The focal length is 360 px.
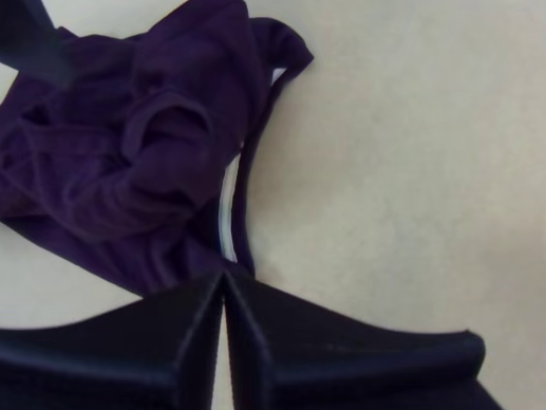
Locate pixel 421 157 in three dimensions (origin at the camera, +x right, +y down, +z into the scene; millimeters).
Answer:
(110, -33, 250)

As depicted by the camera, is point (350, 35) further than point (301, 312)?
Yes

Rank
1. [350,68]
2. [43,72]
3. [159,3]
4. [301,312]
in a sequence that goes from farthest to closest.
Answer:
[159,3] → [350,68] → [43,72] → [301,312]

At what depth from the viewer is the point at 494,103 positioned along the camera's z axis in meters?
0.253

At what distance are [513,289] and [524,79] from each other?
0.180 metres

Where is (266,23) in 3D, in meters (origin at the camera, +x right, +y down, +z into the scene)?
(-0.002, -0.134, 0.247)

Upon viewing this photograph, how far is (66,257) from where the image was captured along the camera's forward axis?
0.252m

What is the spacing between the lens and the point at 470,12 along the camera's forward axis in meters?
0.275

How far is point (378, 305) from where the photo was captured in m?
0.231

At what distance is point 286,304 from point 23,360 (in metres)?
0.050

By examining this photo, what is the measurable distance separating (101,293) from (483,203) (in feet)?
0.964

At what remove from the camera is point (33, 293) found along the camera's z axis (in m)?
0.256

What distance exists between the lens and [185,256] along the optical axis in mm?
230

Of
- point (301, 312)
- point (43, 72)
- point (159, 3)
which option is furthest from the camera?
point (159, 3)

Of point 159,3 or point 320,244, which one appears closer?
point 320,244

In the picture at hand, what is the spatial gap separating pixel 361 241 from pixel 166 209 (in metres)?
0.131

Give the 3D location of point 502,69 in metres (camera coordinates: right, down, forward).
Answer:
(0.208, -0.115, 0.259)

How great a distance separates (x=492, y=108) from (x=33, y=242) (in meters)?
0.402

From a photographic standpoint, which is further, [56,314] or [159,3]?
[159,3]

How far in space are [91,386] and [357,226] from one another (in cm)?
22.4

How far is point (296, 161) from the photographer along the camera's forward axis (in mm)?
259

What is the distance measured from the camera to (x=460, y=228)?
236 mm

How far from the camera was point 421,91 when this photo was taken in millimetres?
262
